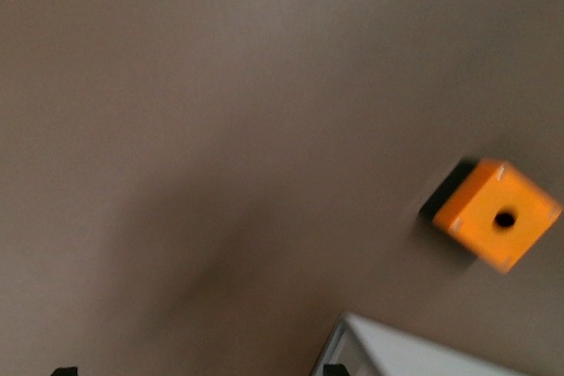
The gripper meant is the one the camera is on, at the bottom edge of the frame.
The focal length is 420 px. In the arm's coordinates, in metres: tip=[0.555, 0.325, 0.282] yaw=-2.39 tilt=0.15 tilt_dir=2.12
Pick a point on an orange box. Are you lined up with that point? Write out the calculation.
Orange box: pixel (494, 212)
Where the gripper would land: (224, 208)
Offset right in the image ~ 0.252 m
Offset up in the image ~ 0.006 m
Image right, in the arm's axes = (cos(yaw), sin(yaw)) = (cos(-2.39), sin(-2.39)) = (-0.731, -0.683)
Image up, in the arm's axes = (-sin(yaw), cos(yaw)) = (0.683, -0.731)
Move = offset right * image right + offset up * image up = 0.252 * (-0.731, -0.683) + 0.006 * (0.683, -0.731) = (-0.180, -0.177) m
Target = tip + move = (0.555, 0.325) + (-0.180, -0.177) = (0.375, 0.148) m
Distance to move = sqrt((-0.180)**2 + (-0.177)**2) = 0.252 m
Lined up (within 0.02 m)? 0.252 >= 0.02, so no
